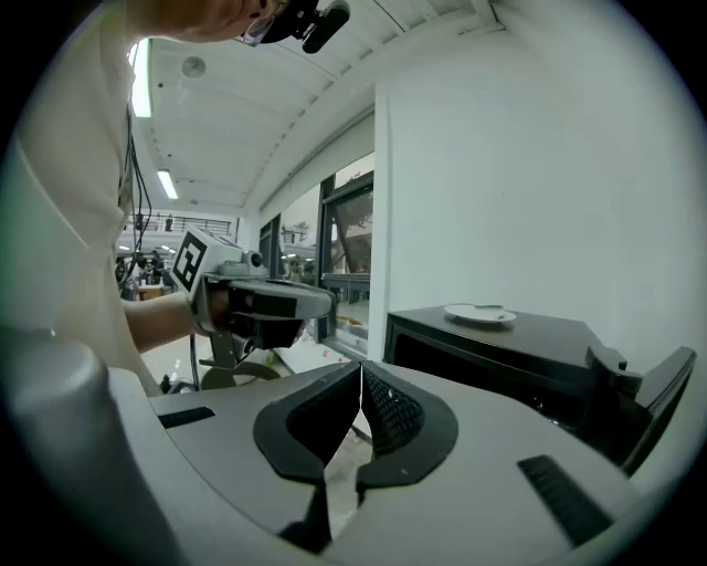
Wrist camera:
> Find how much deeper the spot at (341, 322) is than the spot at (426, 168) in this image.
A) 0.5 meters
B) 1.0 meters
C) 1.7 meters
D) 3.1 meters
B)
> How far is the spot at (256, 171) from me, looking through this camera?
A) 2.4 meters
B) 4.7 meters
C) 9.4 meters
A)
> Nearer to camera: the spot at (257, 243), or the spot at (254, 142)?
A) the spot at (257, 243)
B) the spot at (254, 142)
B)
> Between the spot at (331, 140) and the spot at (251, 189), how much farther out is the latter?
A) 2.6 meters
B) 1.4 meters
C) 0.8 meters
B)
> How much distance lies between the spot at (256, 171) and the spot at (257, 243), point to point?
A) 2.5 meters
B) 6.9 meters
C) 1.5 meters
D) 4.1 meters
C)
